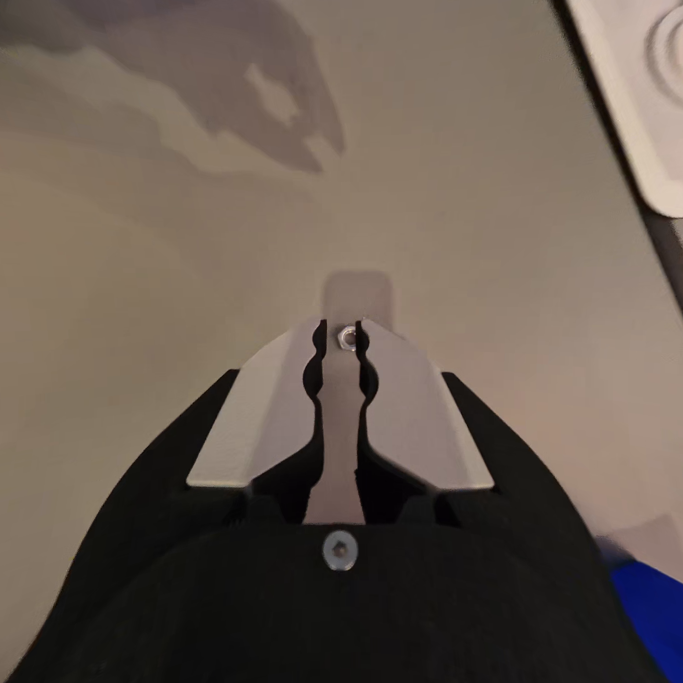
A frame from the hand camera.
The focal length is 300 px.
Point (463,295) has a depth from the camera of 8.4 in.
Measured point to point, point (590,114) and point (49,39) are 15.7 in apart.
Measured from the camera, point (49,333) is 7.8 in away.
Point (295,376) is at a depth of 3.6 in.
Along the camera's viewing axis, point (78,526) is 7.4 in out.
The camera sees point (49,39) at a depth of 8.3 in.
